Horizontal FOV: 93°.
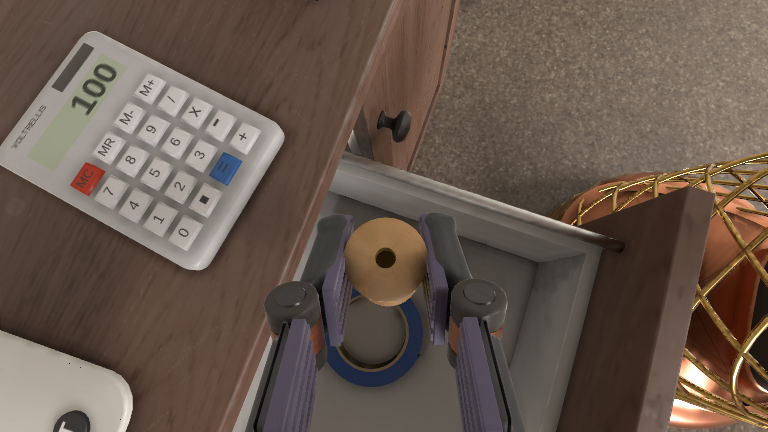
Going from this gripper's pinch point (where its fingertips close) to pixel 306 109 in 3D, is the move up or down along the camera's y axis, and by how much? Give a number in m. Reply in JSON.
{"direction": "up", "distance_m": 0.085}

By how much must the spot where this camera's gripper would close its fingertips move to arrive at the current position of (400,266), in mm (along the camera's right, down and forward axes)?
(4, 0, -16)

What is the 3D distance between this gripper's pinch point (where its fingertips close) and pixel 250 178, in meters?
0.120

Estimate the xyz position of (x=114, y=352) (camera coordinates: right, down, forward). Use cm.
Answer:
(-15.5, 7.9, 21.1)

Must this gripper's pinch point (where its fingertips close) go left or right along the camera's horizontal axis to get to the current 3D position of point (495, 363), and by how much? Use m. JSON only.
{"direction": "right", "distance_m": 0.024}

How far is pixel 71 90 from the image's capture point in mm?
225

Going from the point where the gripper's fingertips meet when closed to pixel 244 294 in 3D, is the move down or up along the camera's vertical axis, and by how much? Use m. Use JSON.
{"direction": "down", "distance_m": 0.029}

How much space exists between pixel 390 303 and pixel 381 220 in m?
0.046

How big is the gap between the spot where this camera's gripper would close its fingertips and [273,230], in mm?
109

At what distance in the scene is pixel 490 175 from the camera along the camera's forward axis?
104.4 cm

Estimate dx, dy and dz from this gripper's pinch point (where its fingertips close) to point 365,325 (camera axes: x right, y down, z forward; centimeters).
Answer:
(-2.2, 11.0, 28.9)

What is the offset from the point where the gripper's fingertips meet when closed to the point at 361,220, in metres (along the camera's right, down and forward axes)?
(-0.029, -0.011, 0.313)

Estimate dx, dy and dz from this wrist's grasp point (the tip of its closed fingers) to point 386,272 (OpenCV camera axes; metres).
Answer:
(0.000, 0.001, -0.016)

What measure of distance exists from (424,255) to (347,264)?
2.5 cm

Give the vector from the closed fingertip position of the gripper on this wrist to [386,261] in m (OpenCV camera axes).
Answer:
(0.000, -0.001, -0.010)

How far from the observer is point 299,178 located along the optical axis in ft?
0.743

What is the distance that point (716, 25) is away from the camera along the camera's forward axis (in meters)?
1.102

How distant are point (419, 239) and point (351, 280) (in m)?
0.026

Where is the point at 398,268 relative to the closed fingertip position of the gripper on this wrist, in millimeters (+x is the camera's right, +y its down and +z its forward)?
(4, 0, -16)

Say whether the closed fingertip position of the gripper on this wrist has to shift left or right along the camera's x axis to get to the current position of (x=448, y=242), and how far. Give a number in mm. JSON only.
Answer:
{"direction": "right", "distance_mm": 21}
